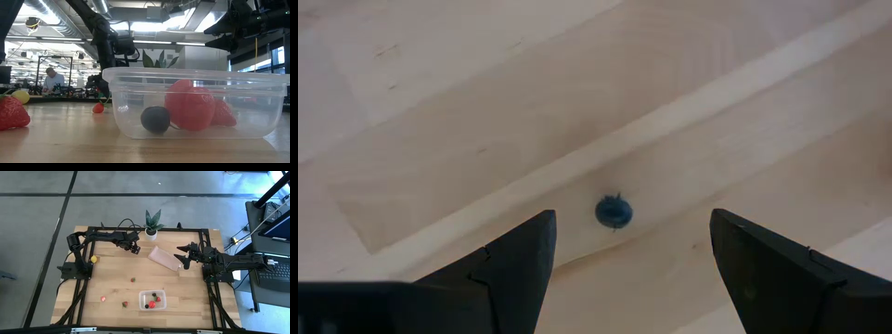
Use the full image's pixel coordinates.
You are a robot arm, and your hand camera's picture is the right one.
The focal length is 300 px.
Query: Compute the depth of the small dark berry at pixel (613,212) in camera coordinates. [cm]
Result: 13.4 centimetres
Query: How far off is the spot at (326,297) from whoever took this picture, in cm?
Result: 3.5 centimetres
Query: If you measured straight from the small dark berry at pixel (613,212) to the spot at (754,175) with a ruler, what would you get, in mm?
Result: 70 millimetres
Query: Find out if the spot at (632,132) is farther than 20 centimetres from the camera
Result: No
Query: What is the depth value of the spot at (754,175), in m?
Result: 0.142 metres
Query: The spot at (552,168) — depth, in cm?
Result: 13.1 centimetres
